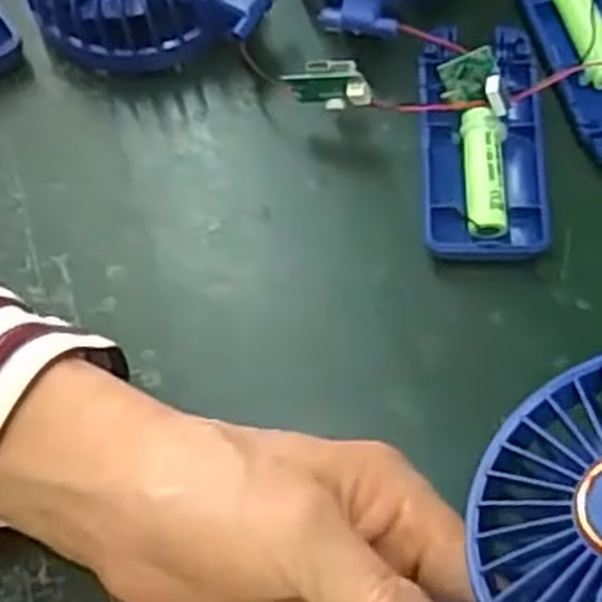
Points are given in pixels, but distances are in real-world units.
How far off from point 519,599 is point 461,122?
186 mm

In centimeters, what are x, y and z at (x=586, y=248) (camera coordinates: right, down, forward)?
(10.7, -1.9, 33.7)

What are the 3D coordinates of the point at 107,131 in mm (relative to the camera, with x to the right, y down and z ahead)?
(-76, -67, 369)

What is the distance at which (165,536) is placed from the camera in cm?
23.7

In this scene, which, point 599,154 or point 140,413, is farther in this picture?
point 599,154

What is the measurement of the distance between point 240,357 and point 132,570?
98mm

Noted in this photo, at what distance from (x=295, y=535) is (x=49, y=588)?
125 mm

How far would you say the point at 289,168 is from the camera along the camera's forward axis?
361mm

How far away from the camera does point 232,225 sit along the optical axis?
35.2 centimetres

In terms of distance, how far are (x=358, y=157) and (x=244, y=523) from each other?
17.9 cm

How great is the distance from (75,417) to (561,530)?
132mm

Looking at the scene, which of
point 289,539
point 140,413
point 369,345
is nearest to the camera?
point 289,539

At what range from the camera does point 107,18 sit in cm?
35.0

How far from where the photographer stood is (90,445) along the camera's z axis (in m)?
0.254

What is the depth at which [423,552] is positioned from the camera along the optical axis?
0.812 feet

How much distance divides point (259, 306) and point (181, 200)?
2.09 inches

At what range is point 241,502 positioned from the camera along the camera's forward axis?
228 millimetres

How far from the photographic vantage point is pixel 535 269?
337 mm

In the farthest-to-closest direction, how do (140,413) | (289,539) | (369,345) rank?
(369,345), (140,413), (289,539)

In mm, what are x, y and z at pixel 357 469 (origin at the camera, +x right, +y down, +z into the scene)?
(15, 45, 248)

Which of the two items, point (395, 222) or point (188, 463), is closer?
point (188, 463)

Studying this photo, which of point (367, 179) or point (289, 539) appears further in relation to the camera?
point (367, 179)

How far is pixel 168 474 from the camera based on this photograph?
0.240 metres
